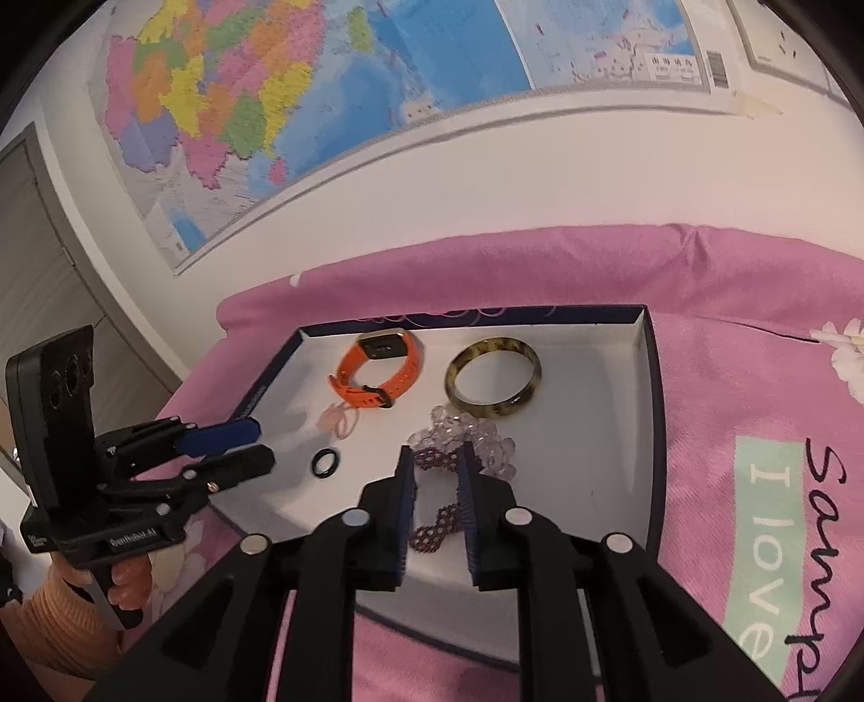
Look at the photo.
(1) Measure the width of the orange watch seen at (x=388, y=342) from the image. Roughly is fine. Reply in plain English.
Solution: Width-wise, the orange watch seen at (x=388, y=342) comes in at 3 inches.
(2) What distance is the pink cloth seen at (x=685, y=264) from the camera at? Roughly is fine. Reply in plain English.
Solution: Seen from the camera, the pink cloth seen at (x=685, y=264) lies at a depth of 7 inches.
